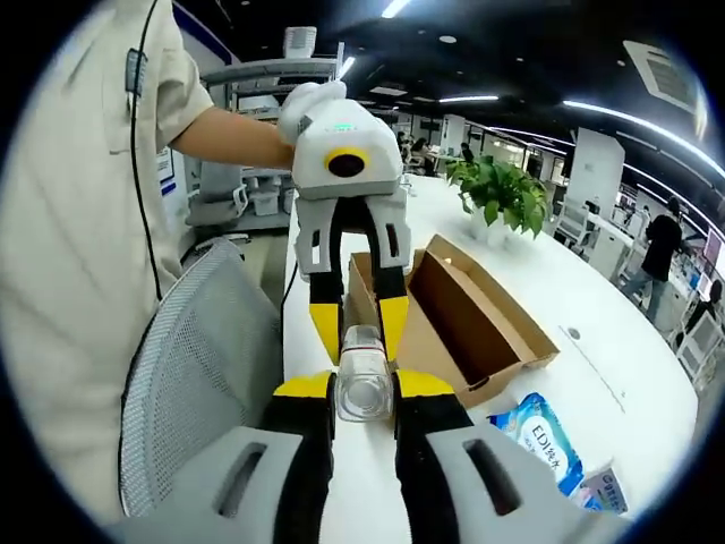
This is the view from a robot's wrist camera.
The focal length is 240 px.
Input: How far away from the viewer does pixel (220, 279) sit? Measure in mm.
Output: 281
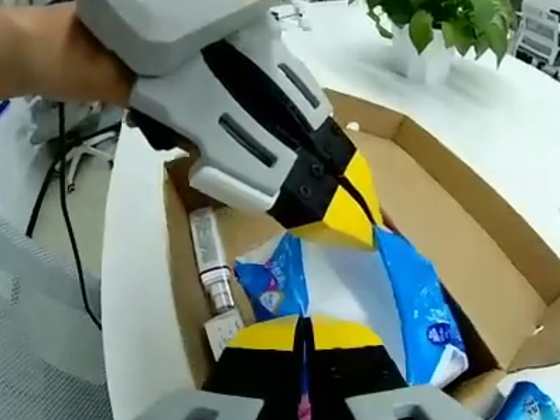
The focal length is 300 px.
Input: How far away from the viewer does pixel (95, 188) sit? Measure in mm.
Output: 1698
